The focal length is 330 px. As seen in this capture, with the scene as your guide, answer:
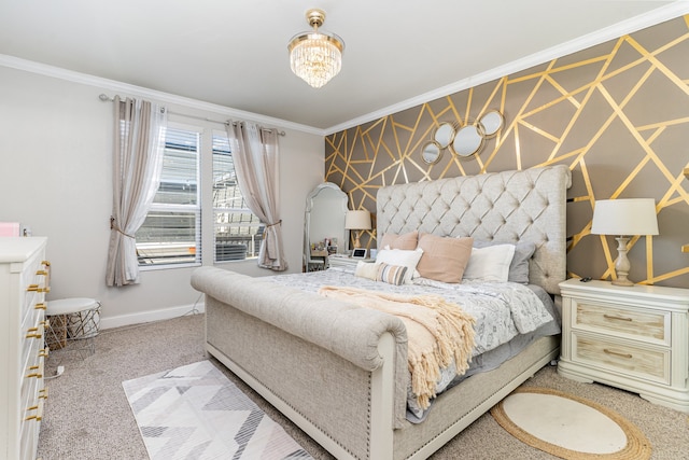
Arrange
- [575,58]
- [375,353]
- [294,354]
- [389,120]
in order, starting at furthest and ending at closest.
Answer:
[389,120], [575,58], [294,354], [375,353]

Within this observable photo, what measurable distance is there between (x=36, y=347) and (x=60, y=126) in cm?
267

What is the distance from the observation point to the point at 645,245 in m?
2.33

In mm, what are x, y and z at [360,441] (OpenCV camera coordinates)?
(65, 875, 1351)

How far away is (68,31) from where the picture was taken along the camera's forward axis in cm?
250

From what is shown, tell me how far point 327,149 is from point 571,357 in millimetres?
4020

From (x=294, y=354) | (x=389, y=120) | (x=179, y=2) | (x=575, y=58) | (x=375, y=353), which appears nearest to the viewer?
(x=375, y=353)

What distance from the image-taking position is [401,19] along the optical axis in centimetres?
236

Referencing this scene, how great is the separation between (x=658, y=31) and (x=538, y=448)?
285 centimetres

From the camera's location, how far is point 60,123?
3141mm

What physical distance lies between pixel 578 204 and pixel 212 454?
9.94 feet

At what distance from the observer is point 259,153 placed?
436 centimetres

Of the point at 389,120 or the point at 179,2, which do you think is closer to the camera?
the point at 179,2

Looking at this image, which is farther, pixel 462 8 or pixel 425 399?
pixel 462 8

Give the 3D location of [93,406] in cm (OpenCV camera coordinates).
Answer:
(-152, 107, 197)

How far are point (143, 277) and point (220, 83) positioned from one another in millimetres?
2272

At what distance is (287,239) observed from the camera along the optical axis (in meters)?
4.75

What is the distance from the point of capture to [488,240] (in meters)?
2.96

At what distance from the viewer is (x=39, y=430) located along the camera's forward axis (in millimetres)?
1630

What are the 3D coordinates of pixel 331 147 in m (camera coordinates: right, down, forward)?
(-0.21, -1.29, 5.07)

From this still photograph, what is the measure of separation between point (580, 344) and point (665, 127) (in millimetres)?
1620

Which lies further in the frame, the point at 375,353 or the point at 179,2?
the point at 179,2

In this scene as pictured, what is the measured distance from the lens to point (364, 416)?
4.36 ft
